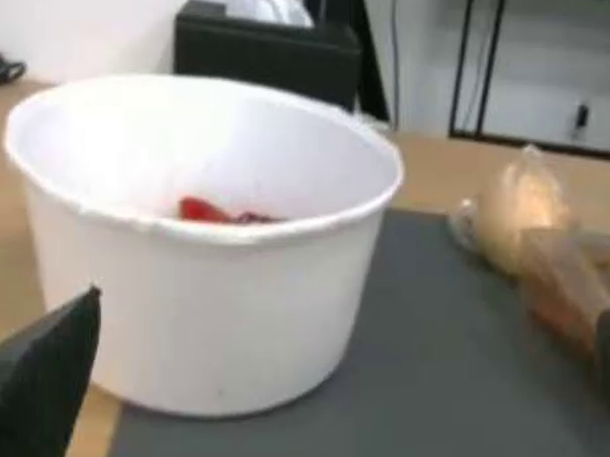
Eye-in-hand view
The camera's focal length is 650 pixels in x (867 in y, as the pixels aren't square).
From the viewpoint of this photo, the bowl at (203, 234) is 290 millimetres away.
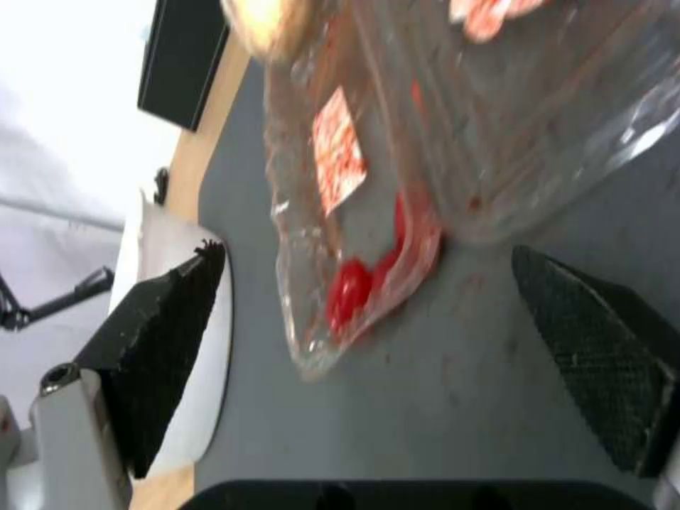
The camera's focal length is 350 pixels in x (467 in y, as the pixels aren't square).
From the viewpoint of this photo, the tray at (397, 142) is 186 millimetres away.
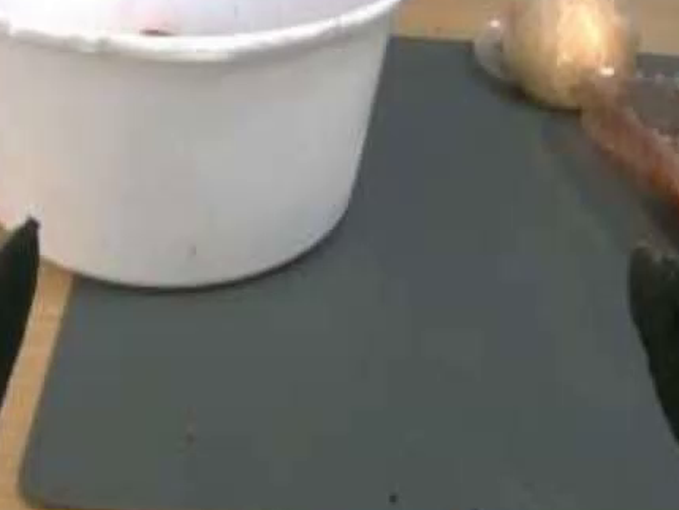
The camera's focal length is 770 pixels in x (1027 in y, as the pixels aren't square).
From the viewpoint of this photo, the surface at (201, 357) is 312 millimetres away.
